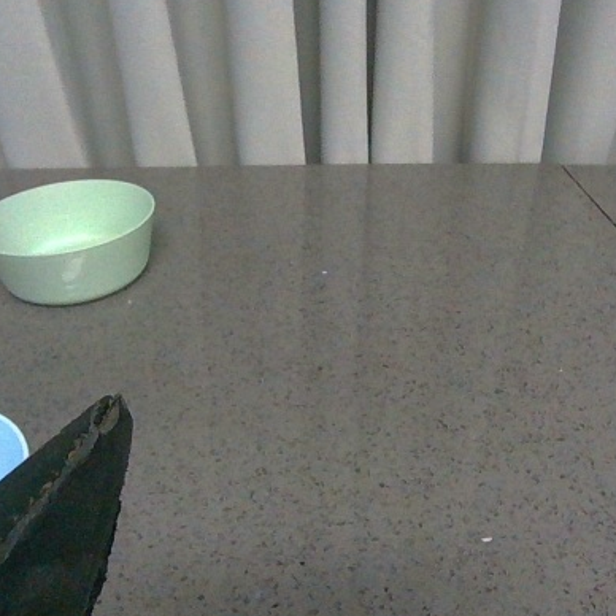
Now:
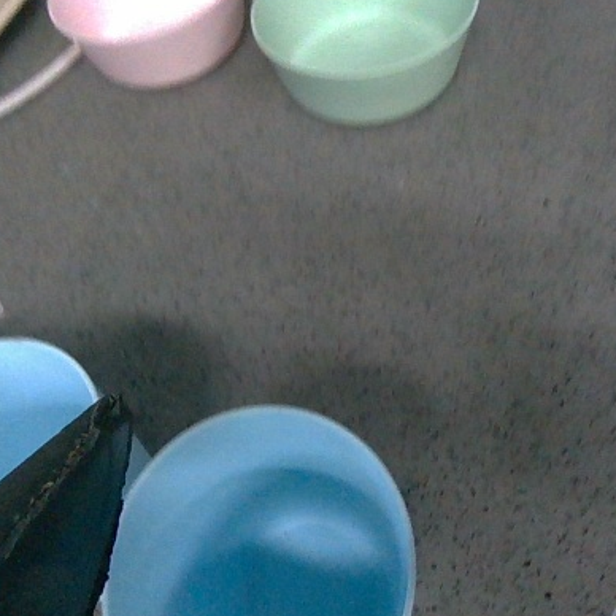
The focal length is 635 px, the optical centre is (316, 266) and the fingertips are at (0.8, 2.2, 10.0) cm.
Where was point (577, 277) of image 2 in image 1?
[233, 378]
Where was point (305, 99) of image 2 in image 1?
[19, 288]
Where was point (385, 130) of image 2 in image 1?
[87, 306]
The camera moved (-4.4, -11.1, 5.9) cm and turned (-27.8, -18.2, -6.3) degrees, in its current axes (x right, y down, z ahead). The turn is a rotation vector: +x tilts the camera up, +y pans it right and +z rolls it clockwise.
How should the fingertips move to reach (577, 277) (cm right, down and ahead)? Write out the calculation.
Same point in image 1: (233, 378)
Lens distortion: small
With the camera's turn undone = (233, 378) rotated by (27.8, 18.2, 6.3) degrees = (447, 61)
Shift in y = 61 - 277 = -216 px
Pixels from centre = 61 - 266 = -205 px
Depth = (focal length * move down - pixels from centre * move ahead) / shift = (635 * (-11.1) - (-205) * 5.9) / (-216) = (-7048.5 - (-1209.5)) / (-216) = -5839 / (-216) = 27.0 cm
Right of the camera = (x - centre x) * depth / focal length = (577 - 316) * 27.0 / 635 = 11.1 cm
Down from the camera = (y - centre y) * depth / focal length = (277 - 266) * 27.0 / 635 = 0.5 cm
Offset = (right, down, depth) - fingertips = (11.1, 0.5, 27.0) - (0.8, 2.2, 10.0) = (10.3, -1.7, 17.0) cm
Between the fingers? no
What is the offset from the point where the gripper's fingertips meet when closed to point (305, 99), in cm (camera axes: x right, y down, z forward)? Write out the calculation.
Same point in image 1: (19, 288)
Lens distortion: small
With the camera's turn undone = (19, 288) rotated by (27.8, 18.2, 6.3) degrees = (240, -53)
Shift in y = -53 - 99 = -152 px
Pixels from centre = -53 - 266 = -319 px
Depth = (focal length * move down - pixels from centre * move ahead) / shift = (635 * (-11.1) - (-319) * 5.9) / (-152) = (-7048.5 - (-1882.1)) / (-152) = -5166.4 / (-152) = 34.0 cm
Right of the camera = (x - centre x) * depth / focal length = (305 - 316) * 34.0 / 635 = -0.6 cm
Down from the camera = (y - centre y) * depth / focal length = (99 - 266) * 34.0 / 635 = -8.9 cm
Offset = (right, down, depth) - fingertips = (-0.6, -8.9, 34.0) - (0.8, 2.2, 10.0) = (-1.4, -11.1, 24.0) cm
Between the fingers? no
